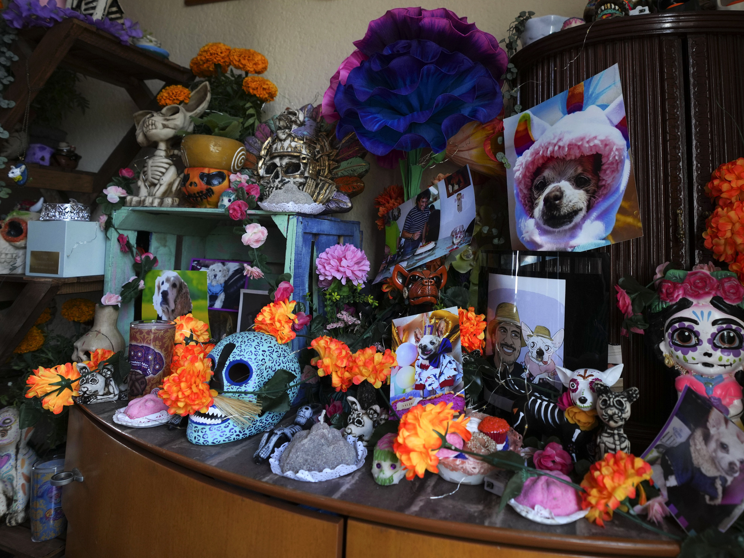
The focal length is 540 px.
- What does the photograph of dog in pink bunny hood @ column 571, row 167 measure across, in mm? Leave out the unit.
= 174
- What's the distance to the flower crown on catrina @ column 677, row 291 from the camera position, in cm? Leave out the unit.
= 63.3
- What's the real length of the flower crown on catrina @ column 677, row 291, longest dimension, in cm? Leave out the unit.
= 14.8
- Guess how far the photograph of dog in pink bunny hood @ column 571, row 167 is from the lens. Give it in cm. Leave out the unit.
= 73.3
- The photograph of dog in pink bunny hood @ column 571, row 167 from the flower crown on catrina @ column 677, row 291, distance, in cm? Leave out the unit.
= 21.4
